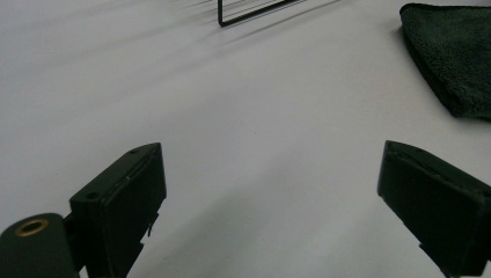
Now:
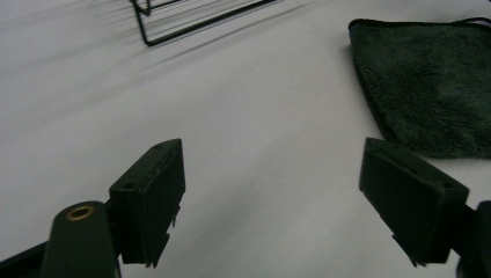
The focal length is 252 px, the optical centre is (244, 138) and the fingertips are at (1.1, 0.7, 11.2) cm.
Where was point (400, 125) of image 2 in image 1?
[464, 90]
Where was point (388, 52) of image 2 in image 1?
[442, 31]
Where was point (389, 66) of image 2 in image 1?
[445, 42]
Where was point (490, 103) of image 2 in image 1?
out of view
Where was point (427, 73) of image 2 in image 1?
[482, 48]
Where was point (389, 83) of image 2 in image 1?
[448, 56]
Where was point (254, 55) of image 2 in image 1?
[316, 35]
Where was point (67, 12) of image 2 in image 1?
out of view
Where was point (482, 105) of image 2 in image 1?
out of view
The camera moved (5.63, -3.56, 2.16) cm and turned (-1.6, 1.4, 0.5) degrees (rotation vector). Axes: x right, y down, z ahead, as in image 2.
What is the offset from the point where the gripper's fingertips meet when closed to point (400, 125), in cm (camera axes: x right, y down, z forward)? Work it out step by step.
In image 1: (464, 90)
Lens distortion: small
Without the rotation = (464, 90) rotated by (1.6, -1.4, -0.5) degrees = (454, 82)
Parallax in x = 454 − 400 = 54 px
Pixels from centre = 454 − 244 = 210 px
Depth = (focal length × move right − pixels from centre × move ahead) ÷ parallax = (252 × 5.63 − 210 × 2.16) ÷ 54 = (1418.76 − 453.6) ÷ 54 = 965.16 ÷ 54 = 17.9 cm
Right of the camera = (x − centre x) × depth ÷ focal length = (400 − 244) × 17.9 ÷ 252 = 11.1 cm
Down from the camera = (y − centre y) × depth ÷ focal length = (125 − 138) × 17.9 ÷ 252 = -0.9 cm
From the fingertips = (right, down, depth) − fingertips = (11.1, -0.9, 17.9) − (1.1, 0.7, 11.2) = (10.0, -1.6, 6.7) cm
If I closed now, would that point be between the fingertips? no
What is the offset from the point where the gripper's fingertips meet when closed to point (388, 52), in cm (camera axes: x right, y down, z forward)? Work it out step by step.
In image 1: (442, 31)
Lens distortion: small
Without the rotation = (442, 31) rotated by (1.6, -1.4, -0.5) degrees = (434, 23)
Parallax in x = 434 − 388 = 46 px
Pixels from centre = 434 − 244 = 190 px
Depth = (focal length × move right − pixels from centre × move ahead) ÷ parallax = (252 × 5.63 − 190 × 2.16) ÷ 46 = (1418.76 − 410.4) ÷ 46 = 1008.36 ÷ 46 = 21.9 cm
Right of the camera ≈ 12.6 cm
Down from the camera ≈ -7.6 cm
From the fingertips = (right, down, depth) − fingertips = (12.6, -7.6, 21.9) − (1.1, 0.7, 11.2) = (11.5, -8.3, 10.7) cm
If I closed now, would that point be between the fingertips? no
